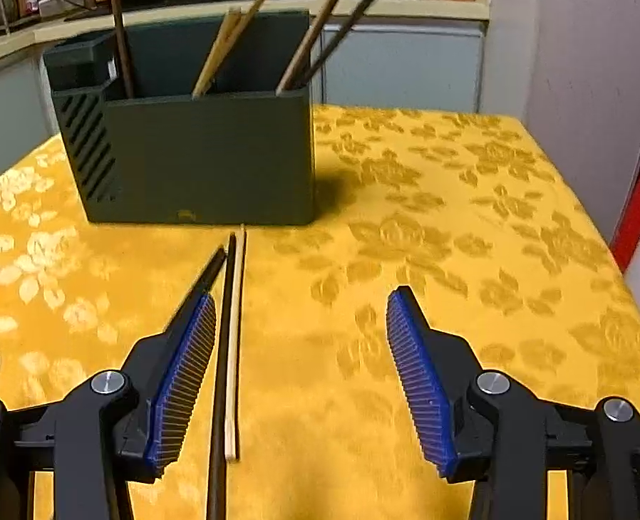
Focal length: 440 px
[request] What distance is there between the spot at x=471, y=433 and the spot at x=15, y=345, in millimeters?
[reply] About 296 millimeters, straight-line.
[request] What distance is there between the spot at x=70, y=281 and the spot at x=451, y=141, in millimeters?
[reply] About 424 millimeters, straight-line.
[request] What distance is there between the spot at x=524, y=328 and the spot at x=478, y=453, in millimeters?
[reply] About 222 millimeters, straight-line.
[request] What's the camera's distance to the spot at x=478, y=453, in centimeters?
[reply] 6.9 centimeters.
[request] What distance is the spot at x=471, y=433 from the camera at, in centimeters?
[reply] Looks like 7.3 centimeters.
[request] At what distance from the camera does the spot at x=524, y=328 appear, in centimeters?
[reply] The camera is 26.4 centimeters from the spot at x=524, y=328.
